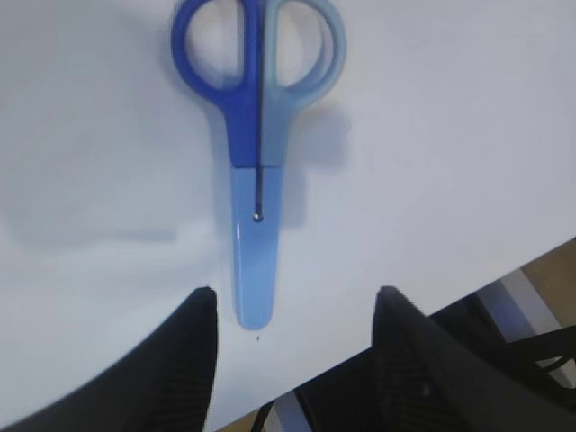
Prompt: Could you estimate how far point (x=242, y=266) is from the camera?
Response: Along the camera's viewing axis, point (x=242, y=266) is 167mm out.

Prompt: How far is point (x=227, y=401) from me, looking through this camera?
Response: The depth of point (x=227, y=401) is 199mm.

Prompt: how far away is point (x=103, y=211) from point (x=73, y=36)
Response: The real-world distance between point (x=73, y=36) and point (x=103, y=211) is approximately 57mm.

